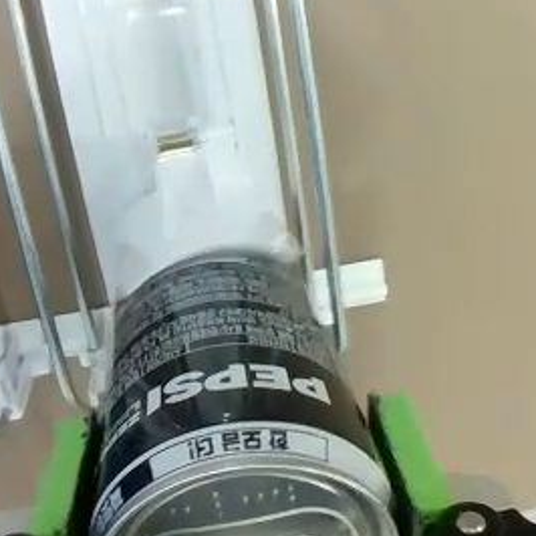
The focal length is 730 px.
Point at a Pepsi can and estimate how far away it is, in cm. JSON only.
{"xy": [236, 404], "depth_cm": 11.5}
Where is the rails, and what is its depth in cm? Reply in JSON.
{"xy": [281, 23], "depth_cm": 22.9}
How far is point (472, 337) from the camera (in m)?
0.27
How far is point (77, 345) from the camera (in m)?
0.26
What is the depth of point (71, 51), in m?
0.22
